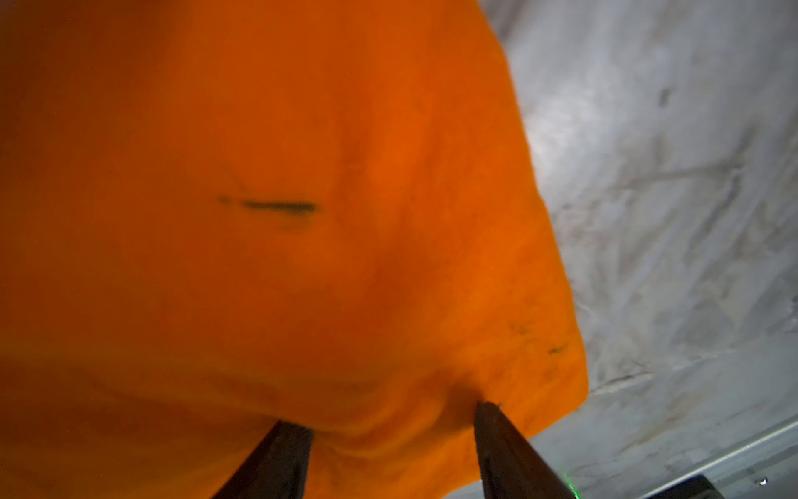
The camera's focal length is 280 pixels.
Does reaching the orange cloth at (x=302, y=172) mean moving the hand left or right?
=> Left.
